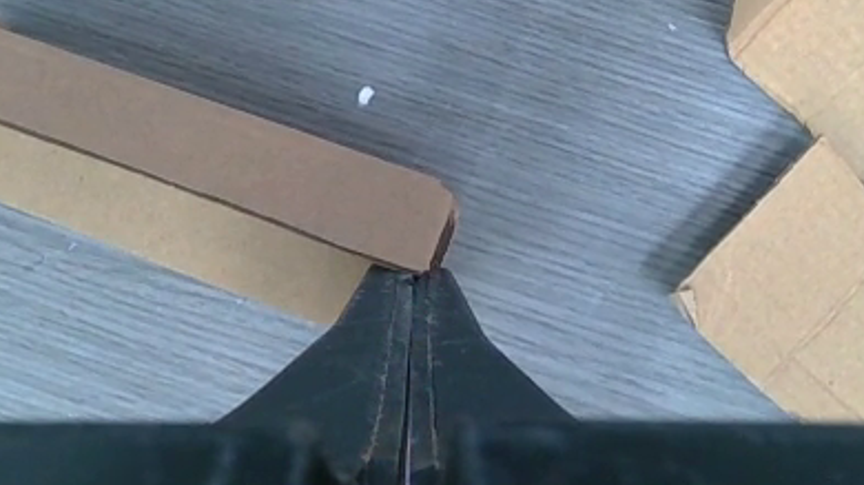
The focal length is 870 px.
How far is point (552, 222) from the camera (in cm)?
23.1
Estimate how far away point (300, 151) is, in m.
0.155
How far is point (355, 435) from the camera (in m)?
0.077
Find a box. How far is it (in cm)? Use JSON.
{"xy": [209, 191], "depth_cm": 14.1}
